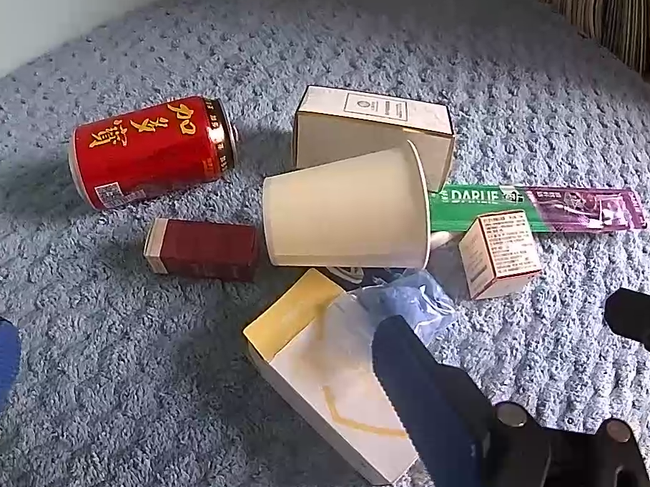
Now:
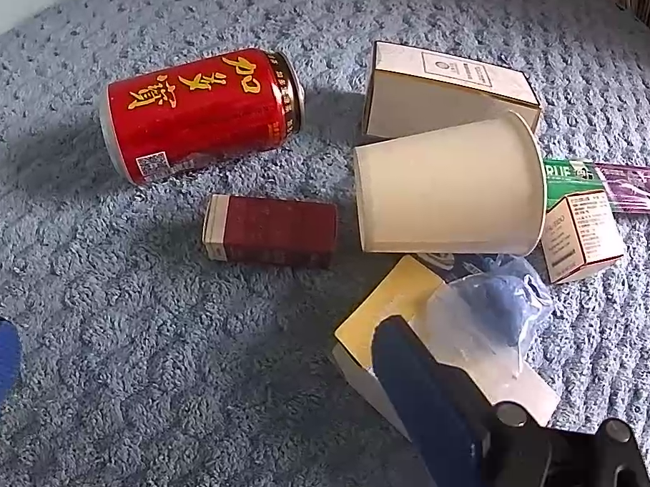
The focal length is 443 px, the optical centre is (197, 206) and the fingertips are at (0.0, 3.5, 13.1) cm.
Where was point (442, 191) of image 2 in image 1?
[331, 212]
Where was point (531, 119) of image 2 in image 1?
[448, 148]
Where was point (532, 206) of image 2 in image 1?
[417, 224]
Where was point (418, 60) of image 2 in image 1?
[341, 100]
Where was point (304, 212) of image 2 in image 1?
[228, 232]
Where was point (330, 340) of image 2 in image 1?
[243, 340]
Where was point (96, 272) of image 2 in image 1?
[63, 281]
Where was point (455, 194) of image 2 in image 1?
[342, 214]
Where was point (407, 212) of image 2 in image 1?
[301, 231]
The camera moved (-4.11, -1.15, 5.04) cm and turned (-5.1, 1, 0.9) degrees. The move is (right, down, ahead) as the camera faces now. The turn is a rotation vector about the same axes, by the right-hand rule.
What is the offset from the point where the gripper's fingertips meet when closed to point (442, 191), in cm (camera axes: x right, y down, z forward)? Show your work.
Same point in image 1: (331, 212)
Lens distortion: too large to triangulate
Depth ~ 17.0 cm
Right of the camera ~ 10.6 cm
Down from the camera ~ -0.7 cm
From the fingertips = (right, down, depth) - fingertips = (10.6, -0.7, 17.0) - (0.0, 3.5, 13.1) = (10.6, -4.2, 3.9) cm
Between the fingers? no
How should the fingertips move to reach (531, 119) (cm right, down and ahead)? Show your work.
Same point in image 1: (448, 148)
Lens distortion: too large to triangulate
Depth ~ 20.5 cm
Right of the camera ~ 20.0 cm
Down from the camera ~ -5.2 cm
From the fingertips = (right, down, depth) - fingertips = (20.0, -5.2, 20.5) - (0.0, 3.5, 13.1) = (20.0, -8.7, 7.4) cm
Between the fingers? no
